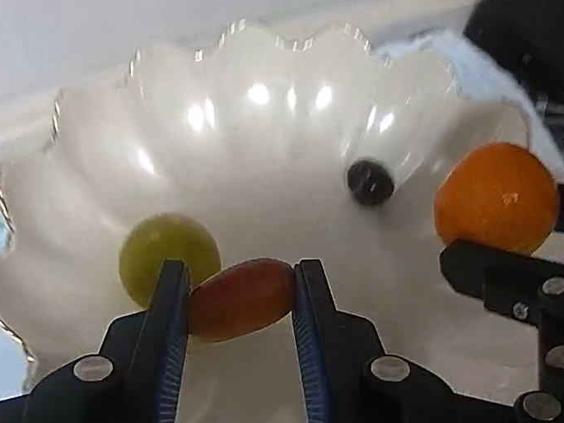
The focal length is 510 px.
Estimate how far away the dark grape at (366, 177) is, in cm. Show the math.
True span: about 2.9 cm
Edges: (358, 160), (380, 205)
Span in the image = sqrt((380 - 358)^2 + (205 - 160)^2) = 50 px
Depth = focal length * true span / span in the image = 510 * 2.9 / 50 = 29.6 cm
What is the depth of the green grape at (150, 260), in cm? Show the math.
True span: about 4.6 cm
Edges: (119, 275), (210, 234)
Span in the image = sqrt((210 - 119)^2 + (275 - 234)^2) = 100 px
Depth = focal length * true span / span in the image = 510 * 4.6 / 100 = 23.5 cm
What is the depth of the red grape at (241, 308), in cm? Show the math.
True span: about 1.6 cm
Edges: (229, 268), (250, 333)
Span in the image = sqrt((250 - 229)^2 + (333 - 268)^2) = 68 px
Depth = focal length * true span / span in the image = 510 * 1.6 / 68 = 12.0 cm
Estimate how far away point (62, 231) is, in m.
0.244
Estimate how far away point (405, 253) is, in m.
0.263
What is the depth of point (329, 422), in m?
0.068
